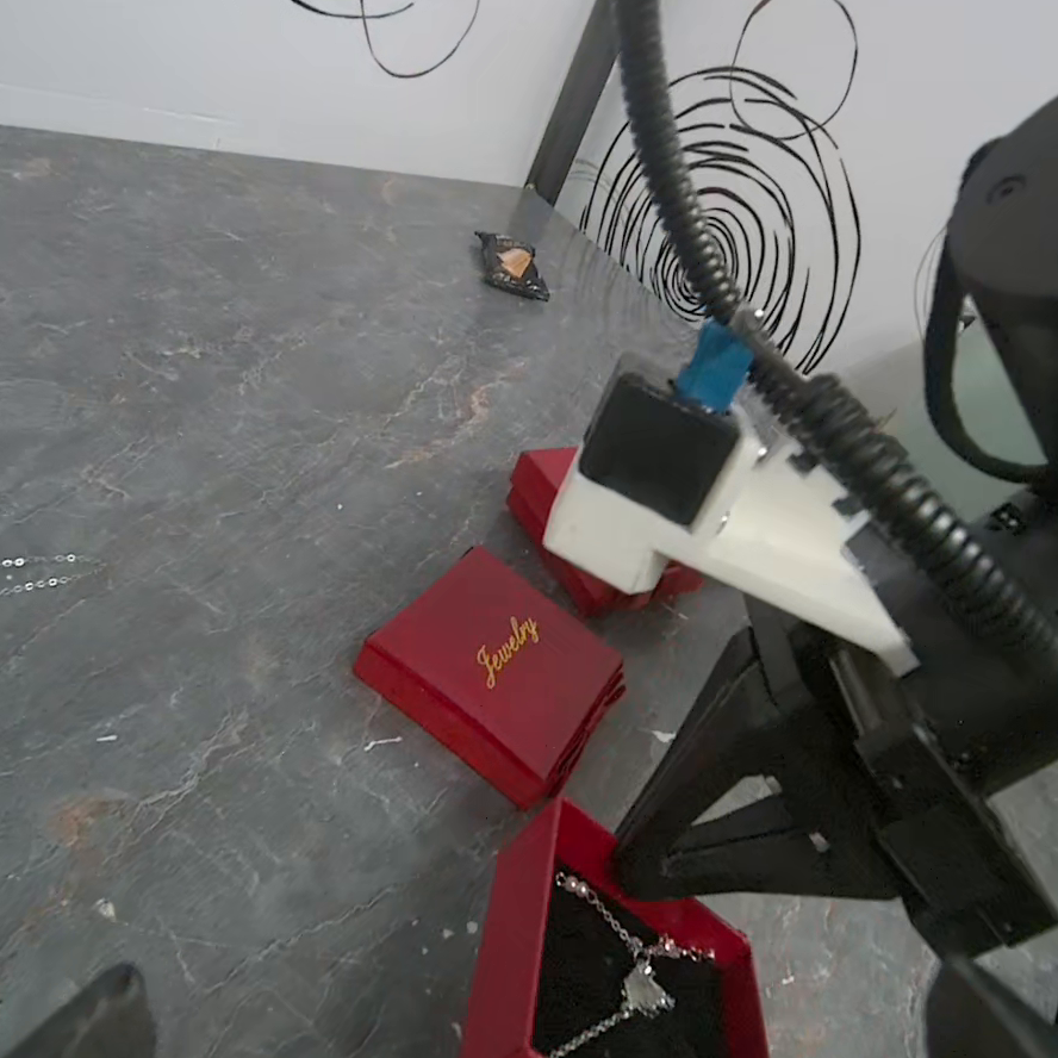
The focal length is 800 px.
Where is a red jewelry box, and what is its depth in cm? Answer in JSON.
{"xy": [485, 661], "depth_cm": 32.1}
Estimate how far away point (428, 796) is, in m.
0.292
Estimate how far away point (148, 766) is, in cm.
25.7
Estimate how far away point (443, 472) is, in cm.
43.4
